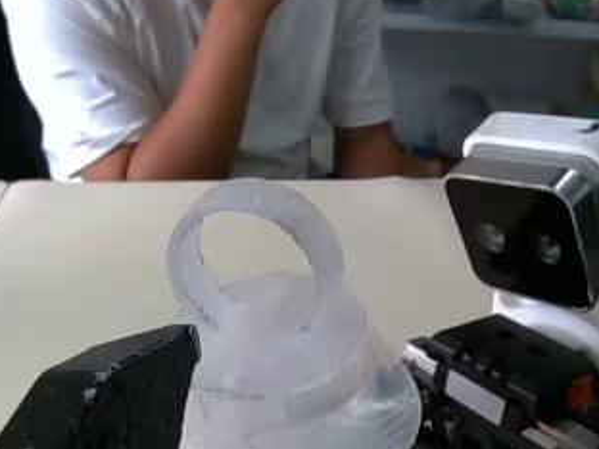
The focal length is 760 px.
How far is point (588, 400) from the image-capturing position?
0.637ft

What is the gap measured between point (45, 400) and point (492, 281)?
0.527ft

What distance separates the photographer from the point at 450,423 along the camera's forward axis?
200 mm

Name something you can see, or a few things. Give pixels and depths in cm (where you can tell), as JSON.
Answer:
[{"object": "plunger ring", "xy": [256, 248]}, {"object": "person", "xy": [208, 6], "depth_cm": 87.3}]

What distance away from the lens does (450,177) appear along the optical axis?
0.20m

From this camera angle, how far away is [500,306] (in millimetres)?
227

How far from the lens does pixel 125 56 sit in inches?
33.35

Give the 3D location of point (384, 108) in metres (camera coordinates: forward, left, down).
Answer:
(1.039, -0.118, -0.155)

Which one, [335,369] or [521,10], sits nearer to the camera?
[335,369]

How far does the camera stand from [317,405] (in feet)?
0.47

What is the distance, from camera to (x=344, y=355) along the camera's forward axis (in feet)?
0.47

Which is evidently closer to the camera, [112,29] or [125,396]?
[125,396]

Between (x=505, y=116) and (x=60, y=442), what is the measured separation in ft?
0.56

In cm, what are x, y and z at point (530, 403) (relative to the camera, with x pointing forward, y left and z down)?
(17.8, -5.7, 4.4)

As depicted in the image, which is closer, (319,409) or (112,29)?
(319,409)

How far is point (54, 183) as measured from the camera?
69.8 centimetres

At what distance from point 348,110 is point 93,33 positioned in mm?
340
